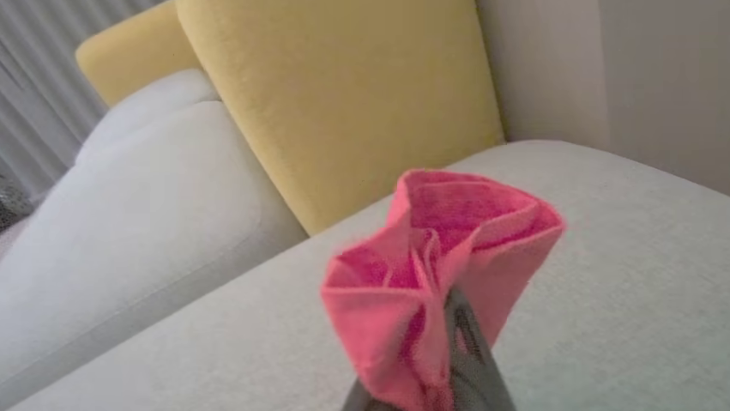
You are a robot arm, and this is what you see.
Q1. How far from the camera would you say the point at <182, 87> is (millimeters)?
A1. 1983 mm

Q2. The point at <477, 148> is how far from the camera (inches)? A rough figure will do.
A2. 23 in

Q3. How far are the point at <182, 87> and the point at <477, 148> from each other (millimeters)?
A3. 1721 mm

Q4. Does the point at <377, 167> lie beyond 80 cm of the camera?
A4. Nope

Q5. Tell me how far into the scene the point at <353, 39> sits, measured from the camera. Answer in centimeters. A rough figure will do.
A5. 48 cm

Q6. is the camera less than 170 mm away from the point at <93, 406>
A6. Nope

